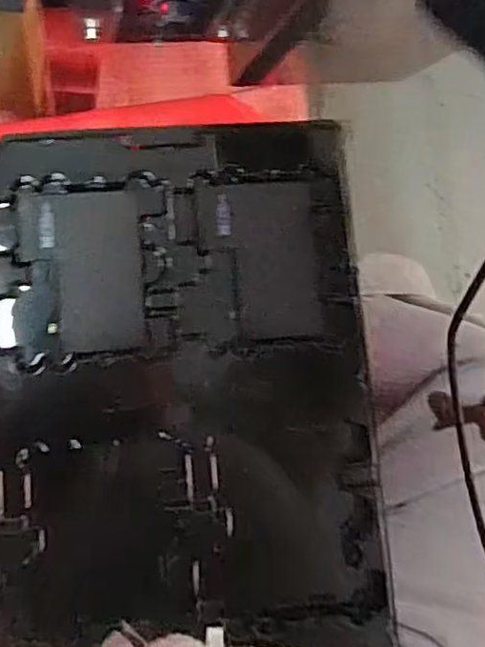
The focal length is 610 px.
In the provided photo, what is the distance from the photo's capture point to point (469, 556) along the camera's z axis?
19.95 inches

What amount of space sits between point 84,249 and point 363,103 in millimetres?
864

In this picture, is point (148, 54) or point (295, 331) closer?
point (295, 331)

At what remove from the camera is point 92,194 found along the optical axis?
1.078 ft

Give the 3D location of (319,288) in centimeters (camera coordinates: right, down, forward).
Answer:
(4.2, -2.4, 36.8)

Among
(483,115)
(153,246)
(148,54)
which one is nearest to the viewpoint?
(153,246)

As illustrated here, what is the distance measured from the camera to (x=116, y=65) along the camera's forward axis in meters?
0.900

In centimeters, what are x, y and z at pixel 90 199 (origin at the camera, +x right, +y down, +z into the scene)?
(-8.5, -7.0, 32.9)

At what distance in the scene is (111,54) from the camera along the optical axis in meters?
0.885

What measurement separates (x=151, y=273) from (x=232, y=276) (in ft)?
0.156

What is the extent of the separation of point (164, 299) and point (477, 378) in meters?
0.327

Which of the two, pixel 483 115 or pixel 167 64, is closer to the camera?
pixel 167 64

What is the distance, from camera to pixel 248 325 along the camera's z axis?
0.362m

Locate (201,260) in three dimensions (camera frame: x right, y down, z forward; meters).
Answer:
(-0.024, -0.038, 0.351)

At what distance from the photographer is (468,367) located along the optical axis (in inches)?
22.53

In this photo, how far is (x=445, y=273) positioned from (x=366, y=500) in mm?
844

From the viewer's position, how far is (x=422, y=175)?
1.100 metres

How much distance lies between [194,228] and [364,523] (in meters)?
0.186

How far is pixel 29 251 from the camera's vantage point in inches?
12.74

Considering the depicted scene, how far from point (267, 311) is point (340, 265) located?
0.050m

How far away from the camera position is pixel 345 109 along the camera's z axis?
1068 mm

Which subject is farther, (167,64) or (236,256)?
(167,64)

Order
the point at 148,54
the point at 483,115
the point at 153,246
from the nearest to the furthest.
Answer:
the point at 153,246, the point at 148,54, the point at 483,115
